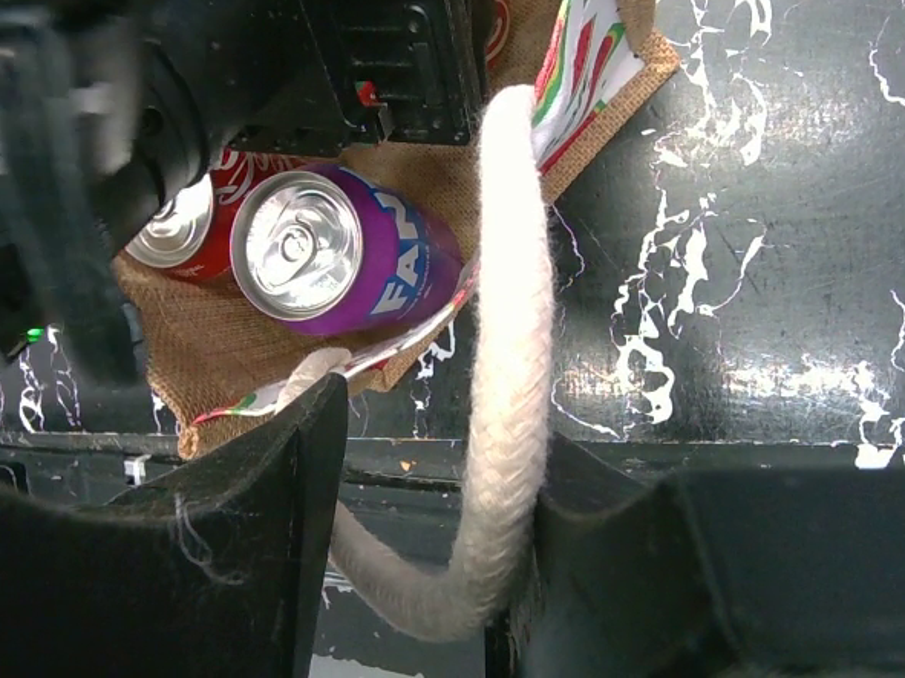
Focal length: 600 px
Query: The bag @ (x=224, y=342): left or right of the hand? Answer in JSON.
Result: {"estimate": "left"}
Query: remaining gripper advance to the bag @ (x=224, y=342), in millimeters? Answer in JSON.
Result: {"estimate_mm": 64}
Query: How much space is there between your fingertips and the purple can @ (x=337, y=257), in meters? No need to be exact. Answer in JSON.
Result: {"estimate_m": 0.08}
